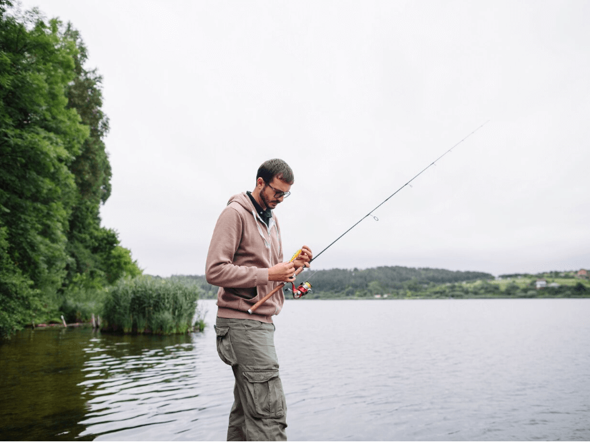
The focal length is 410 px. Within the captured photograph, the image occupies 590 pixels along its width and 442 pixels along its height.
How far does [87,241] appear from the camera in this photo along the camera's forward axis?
28.8 m

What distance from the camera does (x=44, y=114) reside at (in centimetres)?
1464

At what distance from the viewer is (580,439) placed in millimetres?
5828

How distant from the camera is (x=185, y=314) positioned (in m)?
16.9

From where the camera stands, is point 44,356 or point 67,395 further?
point 44,356

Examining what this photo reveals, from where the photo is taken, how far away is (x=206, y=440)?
4895 millimetres

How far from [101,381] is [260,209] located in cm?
681

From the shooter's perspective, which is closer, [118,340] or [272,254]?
[272,254]

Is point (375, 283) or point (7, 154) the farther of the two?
point (375, 283)

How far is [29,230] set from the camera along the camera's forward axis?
13791 millimetres

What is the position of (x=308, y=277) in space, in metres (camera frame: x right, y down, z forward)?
(0.12, 0.47, 3.41)

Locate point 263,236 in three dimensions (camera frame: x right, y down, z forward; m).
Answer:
(-0.20, 0.11, 2.73)

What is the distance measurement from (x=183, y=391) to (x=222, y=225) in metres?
5.89

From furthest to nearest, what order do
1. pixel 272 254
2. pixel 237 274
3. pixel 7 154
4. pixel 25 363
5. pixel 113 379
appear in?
pixel 7 154, pixel 25 363, pixel 113 379, pixel 272 254, pixel 237 274

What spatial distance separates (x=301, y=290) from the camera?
312 cm

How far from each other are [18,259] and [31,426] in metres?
10.9

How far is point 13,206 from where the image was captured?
45.2 feet

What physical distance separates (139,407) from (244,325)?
470cm

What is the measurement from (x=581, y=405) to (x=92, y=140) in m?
25.7

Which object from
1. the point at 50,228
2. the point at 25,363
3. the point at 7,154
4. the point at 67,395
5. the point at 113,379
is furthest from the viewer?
the point at 50,228

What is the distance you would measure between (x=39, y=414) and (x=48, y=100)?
1294 cm

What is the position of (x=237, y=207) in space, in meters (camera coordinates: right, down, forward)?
(-0.36, -0.09, 2.59)

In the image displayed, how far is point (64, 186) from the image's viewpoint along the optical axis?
53.6ft
